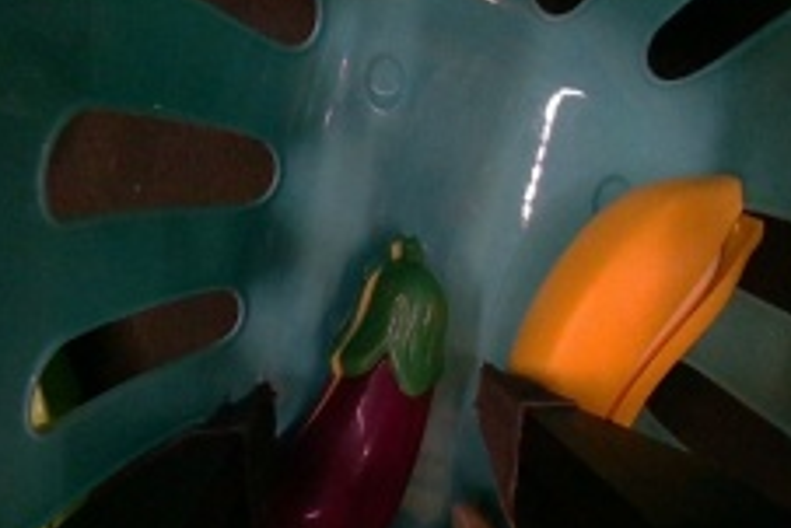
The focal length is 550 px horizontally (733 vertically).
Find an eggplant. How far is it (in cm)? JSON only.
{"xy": [341, 477], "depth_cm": 14.3}
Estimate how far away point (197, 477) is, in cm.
9.6
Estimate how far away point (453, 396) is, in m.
0.171
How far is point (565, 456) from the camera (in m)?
0.101
